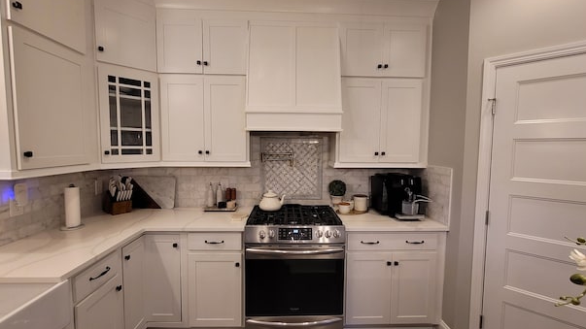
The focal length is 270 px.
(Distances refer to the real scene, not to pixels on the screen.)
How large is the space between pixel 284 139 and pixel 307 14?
44.6 inches

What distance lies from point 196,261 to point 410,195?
1850 mm

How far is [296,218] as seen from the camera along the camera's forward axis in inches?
88.4

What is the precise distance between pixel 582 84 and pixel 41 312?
2.93 metres

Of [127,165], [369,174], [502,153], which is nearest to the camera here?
[502,153]

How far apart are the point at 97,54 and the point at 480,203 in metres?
2.95

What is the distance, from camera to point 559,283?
5.43 feet

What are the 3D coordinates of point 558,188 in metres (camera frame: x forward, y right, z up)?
(1.62, 1.56, -0.14)

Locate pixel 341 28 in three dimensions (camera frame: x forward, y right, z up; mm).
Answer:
(2333, 418, 1176)

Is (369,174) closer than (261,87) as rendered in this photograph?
No

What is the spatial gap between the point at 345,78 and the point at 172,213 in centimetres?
200

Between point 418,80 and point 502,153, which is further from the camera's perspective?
point 418,80

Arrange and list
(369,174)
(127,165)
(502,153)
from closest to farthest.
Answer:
(502,153), (127,165), (369,174)

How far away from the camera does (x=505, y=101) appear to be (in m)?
1.79

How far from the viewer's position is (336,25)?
2313 mm

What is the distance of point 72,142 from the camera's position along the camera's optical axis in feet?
5.68

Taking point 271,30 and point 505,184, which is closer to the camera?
point 505,184

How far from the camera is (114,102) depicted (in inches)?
80.9

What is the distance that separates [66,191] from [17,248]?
1.50 feet

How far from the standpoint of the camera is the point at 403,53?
93.5 inches

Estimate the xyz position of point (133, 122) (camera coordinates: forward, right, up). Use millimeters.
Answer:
(2190, -1314, 344)

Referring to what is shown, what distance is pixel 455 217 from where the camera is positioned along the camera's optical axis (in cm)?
210

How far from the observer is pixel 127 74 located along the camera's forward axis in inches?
83.1
